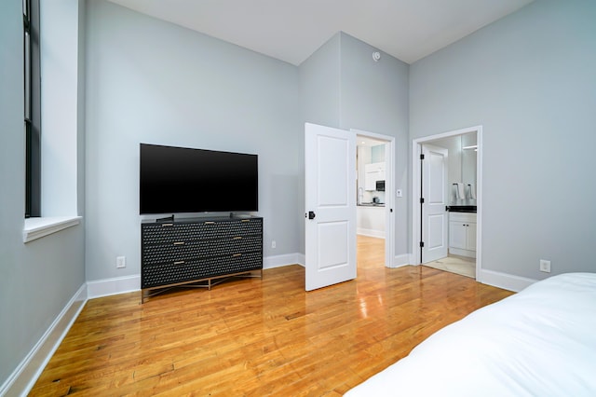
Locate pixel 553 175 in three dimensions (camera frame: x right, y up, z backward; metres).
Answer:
(2.83, 0.25, -2.60)

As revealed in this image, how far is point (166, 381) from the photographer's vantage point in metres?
1.47

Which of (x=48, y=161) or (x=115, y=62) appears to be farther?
(x=115, y=62)

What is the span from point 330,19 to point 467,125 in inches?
93.2

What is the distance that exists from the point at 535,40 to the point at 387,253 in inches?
127

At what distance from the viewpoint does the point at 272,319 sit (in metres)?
2.22

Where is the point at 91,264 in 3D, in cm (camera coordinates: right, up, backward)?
(-233, -74, -265)

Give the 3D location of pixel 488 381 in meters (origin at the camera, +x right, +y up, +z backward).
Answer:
(0.44, -0.43, -0.55)

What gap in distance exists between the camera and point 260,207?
3.70 m

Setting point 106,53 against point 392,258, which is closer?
point 106,53

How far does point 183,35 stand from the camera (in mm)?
3145

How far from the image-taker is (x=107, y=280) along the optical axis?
8.90 ft

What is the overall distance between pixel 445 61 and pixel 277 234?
3725mm

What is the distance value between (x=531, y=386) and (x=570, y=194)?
3.11 m

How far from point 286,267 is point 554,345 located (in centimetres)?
335

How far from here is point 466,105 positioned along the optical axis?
131 inches

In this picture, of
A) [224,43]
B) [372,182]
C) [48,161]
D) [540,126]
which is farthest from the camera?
[372,182]

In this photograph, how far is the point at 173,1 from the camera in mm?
2719

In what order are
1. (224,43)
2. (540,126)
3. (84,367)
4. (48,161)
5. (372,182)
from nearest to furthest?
(84,367) → (48,161) → (540,126) → (224,43) → (372,182)

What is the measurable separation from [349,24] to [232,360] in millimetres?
3921

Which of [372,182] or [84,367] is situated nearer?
[84,367]

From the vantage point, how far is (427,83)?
3.81m

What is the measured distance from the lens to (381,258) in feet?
14.4
